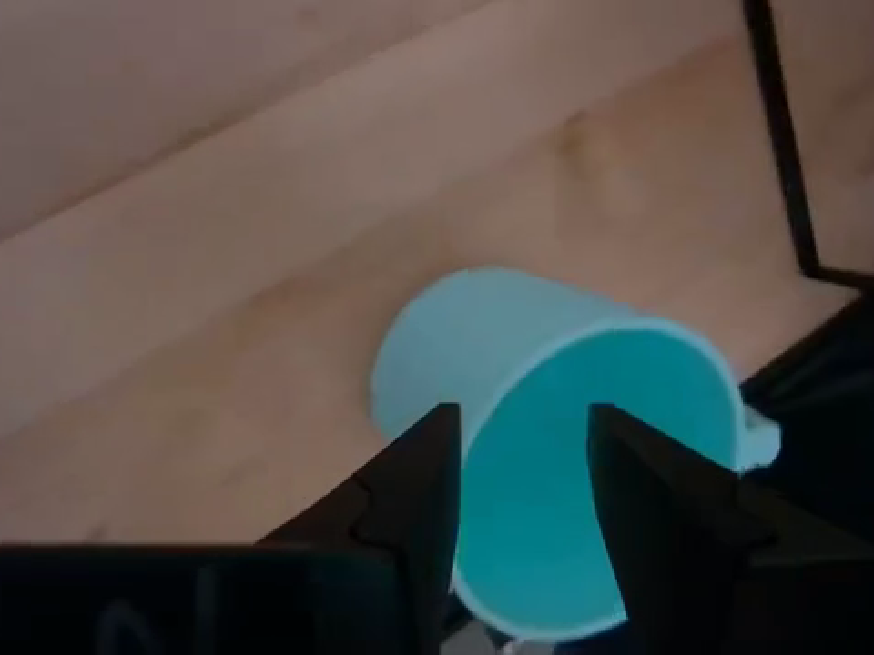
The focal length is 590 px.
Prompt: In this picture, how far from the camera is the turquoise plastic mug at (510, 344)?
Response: 5.4 inches

